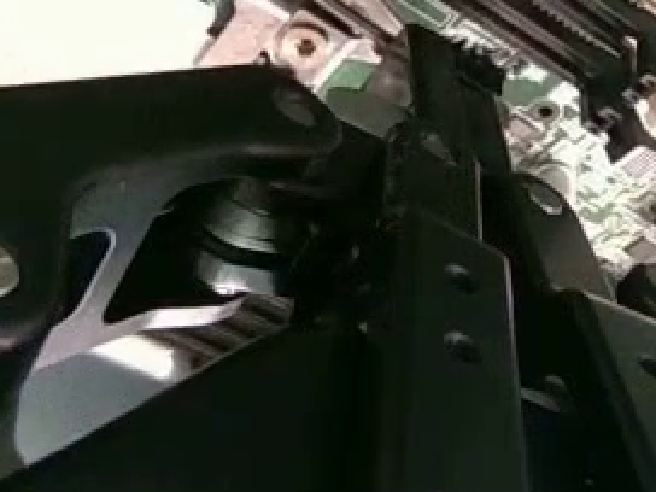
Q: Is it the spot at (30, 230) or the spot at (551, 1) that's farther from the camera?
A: spot at (551, 1)
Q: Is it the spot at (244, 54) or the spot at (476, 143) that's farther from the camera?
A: spot at (244, 54)
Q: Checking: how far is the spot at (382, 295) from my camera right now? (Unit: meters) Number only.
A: 0.090
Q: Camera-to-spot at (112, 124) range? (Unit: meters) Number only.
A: 0.095
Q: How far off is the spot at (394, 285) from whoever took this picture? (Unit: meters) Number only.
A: 0.088
